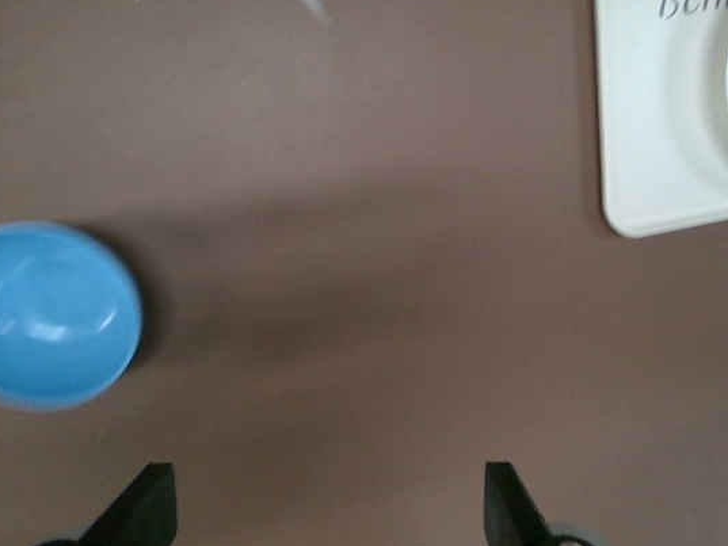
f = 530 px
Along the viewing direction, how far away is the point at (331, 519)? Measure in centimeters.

~50.1 cm

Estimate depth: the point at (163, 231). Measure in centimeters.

~41.5 cm

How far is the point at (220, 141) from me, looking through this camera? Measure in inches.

~16.0 in

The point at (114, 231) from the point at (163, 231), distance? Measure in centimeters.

~3.7 cm

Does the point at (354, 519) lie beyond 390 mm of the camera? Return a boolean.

true

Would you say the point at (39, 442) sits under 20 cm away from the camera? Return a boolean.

false

